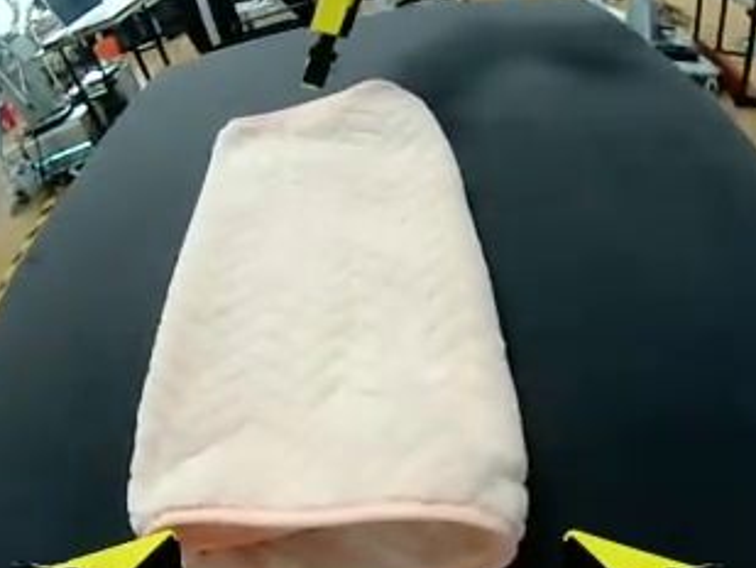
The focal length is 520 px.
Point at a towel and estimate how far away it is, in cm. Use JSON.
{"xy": [329, 454], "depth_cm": 19.0}
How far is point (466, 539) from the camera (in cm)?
17.6
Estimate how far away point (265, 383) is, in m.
0.222
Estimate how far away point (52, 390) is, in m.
0.301
